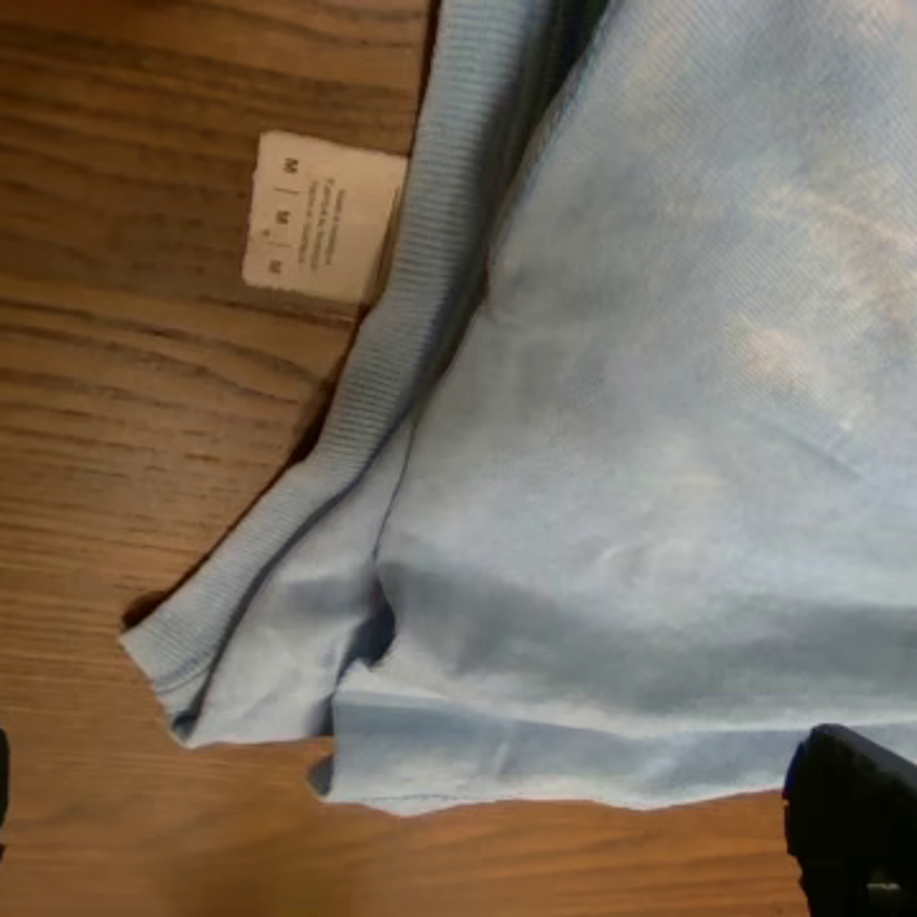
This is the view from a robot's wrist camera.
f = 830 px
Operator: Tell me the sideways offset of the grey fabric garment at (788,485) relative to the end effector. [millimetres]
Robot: 86 millimetres to the right to line up with the grey fabric garment at (788,485).
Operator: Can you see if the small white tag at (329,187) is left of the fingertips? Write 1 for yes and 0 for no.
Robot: 1
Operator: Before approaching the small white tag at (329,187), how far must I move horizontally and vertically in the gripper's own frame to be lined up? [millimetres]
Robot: The alignment correction needed for the small white tag at (329,187) in the end effector's frame is 11 millimetres to the left and 53 millimetres up.
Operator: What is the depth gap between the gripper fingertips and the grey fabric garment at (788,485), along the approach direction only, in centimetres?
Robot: 9.2 centimetres ahead.
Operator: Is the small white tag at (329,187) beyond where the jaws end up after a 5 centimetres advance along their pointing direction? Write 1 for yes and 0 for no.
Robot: 1
